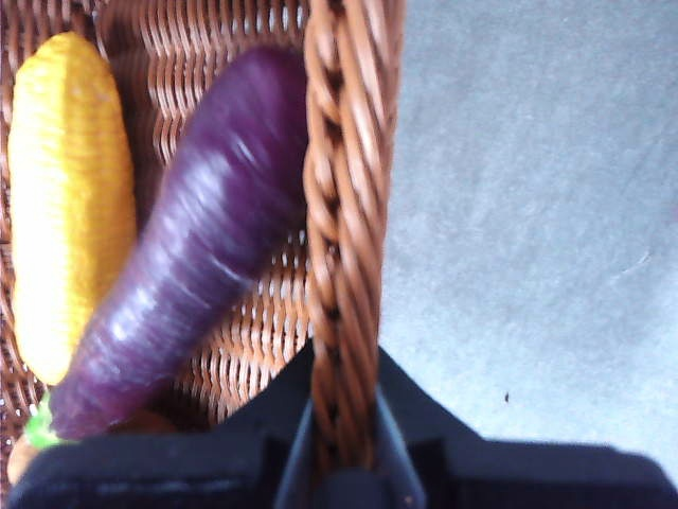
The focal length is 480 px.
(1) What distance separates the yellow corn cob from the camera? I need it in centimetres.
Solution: 17.3 cm
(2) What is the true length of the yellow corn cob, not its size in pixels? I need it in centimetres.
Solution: 11.5 cm
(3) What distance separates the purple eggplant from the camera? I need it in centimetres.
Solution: 12.6 cm
